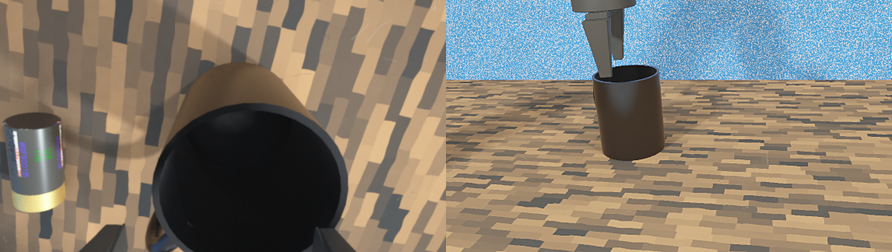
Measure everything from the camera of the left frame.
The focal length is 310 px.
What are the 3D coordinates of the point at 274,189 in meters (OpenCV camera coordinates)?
(0.032, 0.040, 0.193)

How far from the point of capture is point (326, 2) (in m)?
0.195

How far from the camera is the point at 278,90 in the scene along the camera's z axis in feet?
0.476

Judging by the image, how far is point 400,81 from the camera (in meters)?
0.213

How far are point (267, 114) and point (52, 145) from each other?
145 millimetres

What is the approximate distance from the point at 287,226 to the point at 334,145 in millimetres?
59

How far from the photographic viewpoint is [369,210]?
24.9 cm

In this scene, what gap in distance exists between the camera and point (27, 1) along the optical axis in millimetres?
194

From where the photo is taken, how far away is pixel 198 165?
211 millimetres

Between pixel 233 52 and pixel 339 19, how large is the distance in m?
0.070

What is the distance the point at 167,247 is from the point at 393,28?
7.46 inches

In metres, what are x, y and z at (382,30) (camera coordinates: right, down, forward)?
(0.102, -0.061, 0.201)

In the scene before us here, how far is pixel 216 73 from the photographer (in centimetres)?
18.3

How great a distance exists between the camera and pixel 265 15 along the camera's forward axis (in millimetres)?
197

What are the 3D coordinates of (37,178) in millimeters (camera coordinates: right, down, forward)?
(-121, 34, 202)

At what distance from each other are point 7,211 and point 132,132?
128mm

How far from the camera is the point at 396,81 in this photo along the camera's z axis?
0.698 feet

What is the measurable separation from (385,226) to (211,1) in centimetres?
22.0
